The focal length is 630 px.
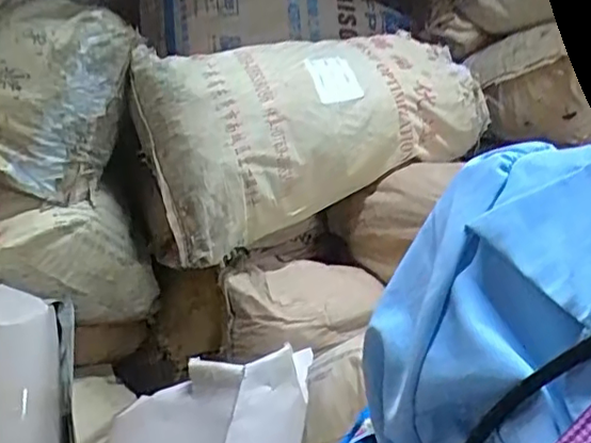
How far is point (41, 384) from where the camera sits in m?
0.973

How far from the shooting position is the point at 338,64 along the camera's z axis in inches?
46.73

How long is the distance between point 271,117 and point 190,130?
0.141 metres

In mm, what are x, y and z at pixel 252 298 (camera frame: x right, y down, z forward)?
(-75, 135, 1099)

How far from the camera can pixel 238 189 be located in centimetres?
107.5

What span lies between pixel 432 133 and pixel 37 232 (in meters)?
0.773

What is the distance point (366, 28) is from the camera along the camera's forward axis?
1.498m

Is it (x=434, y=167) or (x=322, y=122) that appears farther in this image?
(x=434, y=167)

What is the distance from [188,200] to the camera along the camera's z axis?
1.053 metres

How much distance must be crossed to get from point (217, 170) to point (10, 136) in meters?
0.347

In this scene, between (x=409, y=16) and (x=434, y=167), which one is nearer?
(x=434, y=167)

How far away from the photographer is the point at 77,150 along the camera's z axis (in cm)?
110.7

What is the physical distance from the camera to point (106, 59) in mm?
1077

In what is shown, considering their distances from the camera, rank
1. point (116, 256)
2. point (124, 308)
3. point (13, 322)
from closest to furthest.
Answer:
point (13, 322)
point (116, 256)
point (124, 308)

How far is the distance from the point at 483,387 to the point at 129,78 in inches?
40.26

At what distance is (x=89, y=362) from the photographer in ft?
4.429

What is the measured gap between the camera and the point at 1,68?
3.369 ft

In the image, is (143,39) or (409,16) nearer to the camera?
(143,39)

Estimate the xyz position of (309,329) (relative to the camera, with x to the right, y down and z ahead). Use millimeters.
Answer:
(25, 186, 1084)

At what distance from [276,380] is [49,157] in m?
0.578

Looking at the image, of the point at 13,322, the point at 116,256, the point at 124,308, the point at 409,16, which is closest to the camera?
the point at 13,322

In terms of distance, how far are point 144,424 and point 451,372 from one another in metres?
0.629

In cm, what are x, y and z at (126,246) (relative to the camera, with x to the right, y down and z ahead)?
(-32.5, 4.8, 121.0)
